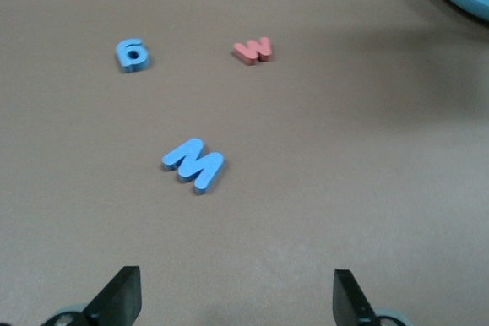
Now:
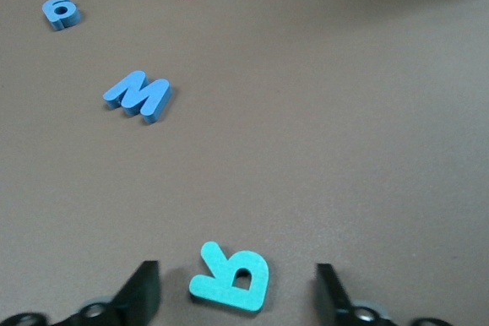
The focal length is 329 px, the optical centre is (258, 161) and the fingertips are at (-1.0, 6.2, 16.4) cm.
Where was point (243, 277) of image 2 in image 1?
out of view
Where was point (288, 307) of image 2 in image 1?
out of view
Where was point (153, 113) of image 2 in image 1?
[205, 188]
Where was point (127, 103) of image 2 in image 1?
[184, 172]
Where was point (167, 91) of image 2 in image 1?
[220, 166]
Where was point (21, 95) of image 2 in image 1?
[87, 137]
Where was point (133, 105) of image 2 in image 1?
[188, 175]
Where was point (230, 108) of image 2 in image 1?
[273, 193]
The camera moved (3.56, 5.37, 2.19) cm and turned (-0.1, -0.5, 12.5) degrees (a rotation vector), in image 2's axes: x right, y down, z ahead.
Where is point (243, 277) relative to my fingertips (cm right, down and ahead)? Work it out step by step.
In image 1: out of view, so can't triangulate
Depth ≈ 15.4 cm
Right of the camera = (x - centre x) · depth / focal length = (243 - 258) · 15.4 / 329 = -0.7 cm
Down from the camera = (y - centre y) · depth / focal length = (277 - 161) · 15.4 / 329 = 5.4 cm
Offset = (right, down, depth) - fingertips = (-0.7, 5.4, 15.4) - (-1.0, 6.2, 16.4) = (0.3, -0.8, -1.0) cm
Between the fingers? yes
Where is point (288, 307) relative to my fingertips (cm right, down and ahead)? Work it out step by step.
In image 1: out of view, so can't triangulate
Depth ≈ 14.7 cm
Right of the camera = (x - centre x) · depth / focal length = (288 - 258) · 14.7 / 329 = 1.3 cm
Down from the camera = (y - centre y) · depth / focal length = (307 - 161) · 14.7 / 329 = 6.5 cm
Offset = (right, down, depth) - fingertips = (1.3, 6.5, 14.7) - (-1.0, 6.2, 16.4) = (2.3, 0.3, -1.7) cm
Between the fingers? maybe
